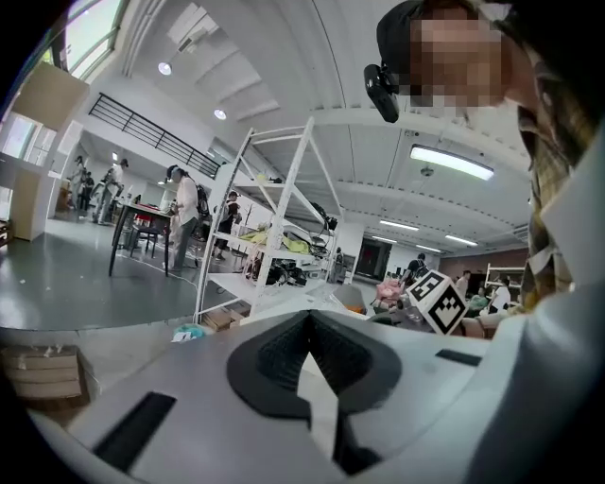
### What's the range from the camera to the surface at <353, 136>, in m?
1.86 m.

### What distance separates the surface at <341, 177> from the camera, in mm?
3149 mm.

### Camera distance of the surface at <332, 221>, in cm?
170 cm.

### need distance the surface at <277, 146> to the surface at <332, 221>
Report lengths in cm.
102 cm.

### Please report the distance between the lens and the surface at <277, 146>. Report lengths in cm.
107 cm.

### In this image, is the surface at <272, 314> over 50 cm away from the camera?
Yes.

